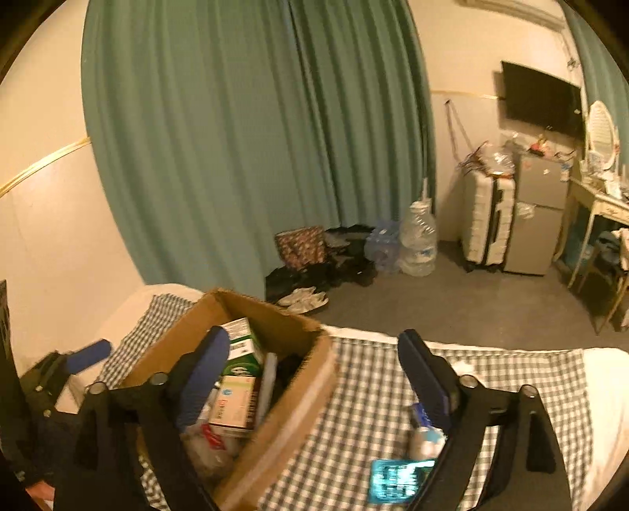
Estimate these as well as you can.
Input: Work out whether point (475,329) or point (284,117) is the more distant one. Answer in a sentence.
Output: I think point (284,117).
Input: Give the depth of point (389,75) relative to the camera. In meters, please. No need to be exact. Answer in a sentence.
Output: Its depth is about 1.3 m.
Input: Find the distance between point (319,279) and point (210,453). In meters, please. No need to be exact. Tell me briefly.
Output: Close to 1.2 m.
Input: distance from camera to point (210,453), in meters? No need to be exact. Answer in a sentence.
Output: Its depth is about 0.2 m.
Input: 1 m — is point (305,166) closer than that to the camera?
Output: No.
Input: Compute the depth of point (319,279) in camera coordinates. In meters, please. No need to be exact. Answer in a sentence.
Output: It's roughly 1.4 m from the lens.
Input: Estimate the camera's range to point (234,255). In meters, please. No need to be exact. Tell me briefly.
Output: Looks like 1.1 m.
